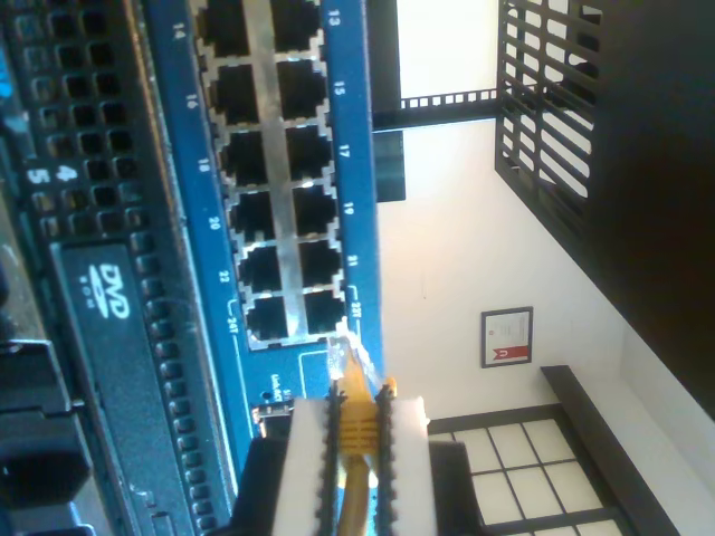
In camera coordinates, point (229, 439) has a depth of 0.184 m.
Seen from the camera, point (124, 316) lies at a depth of 0.152 m.
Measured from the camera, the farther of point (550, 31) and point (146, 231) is point (550, 31).
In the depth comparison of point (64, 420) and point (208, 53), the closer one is point (208, 53).
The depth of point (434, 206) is 3.617 m.
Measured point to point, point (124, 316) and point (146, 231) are 0.021 m apart.
